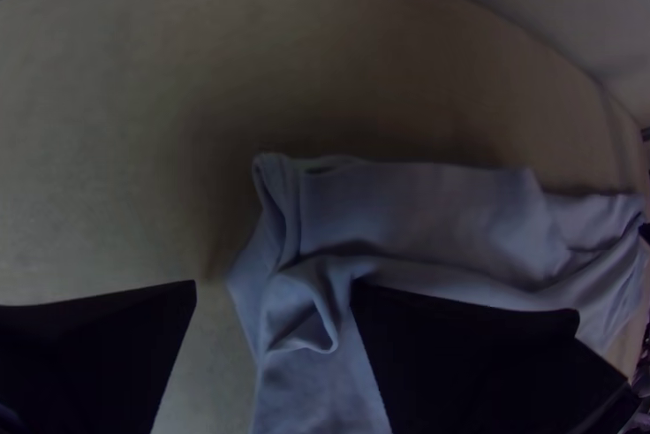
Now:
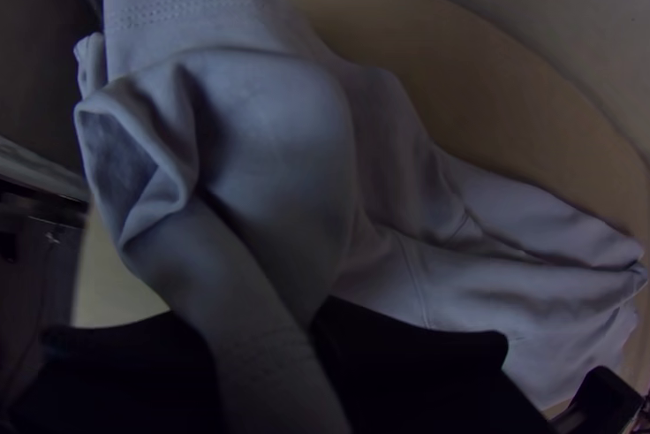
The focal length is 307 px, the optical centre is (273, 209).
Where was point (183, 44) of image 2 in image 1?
moved
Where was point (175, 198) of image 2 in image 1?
moved
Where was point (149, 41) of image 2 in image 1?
moved
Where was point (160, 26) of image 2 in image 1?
moved
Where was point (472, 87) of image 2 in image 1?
[122, 78]
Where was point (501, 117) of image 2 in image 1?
[178, 99]
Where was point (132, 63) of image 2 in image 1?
moved
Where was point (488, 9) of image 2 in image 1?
out of view
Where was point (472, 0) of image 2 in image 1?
out of view
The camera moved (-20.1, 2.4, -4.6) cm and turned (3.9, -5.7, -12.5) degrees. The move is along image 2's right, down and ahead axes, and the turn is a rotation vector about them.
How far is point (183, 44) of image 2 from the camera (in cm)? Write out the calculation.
In image 1: it moved, so can't triangulate
Depth by eye ≈ 7.8 cm
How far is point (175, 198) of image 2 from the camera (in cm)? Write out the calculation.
In image 1: it moved, so can't triangulate
Depth by eye ≈ 7.3 cm
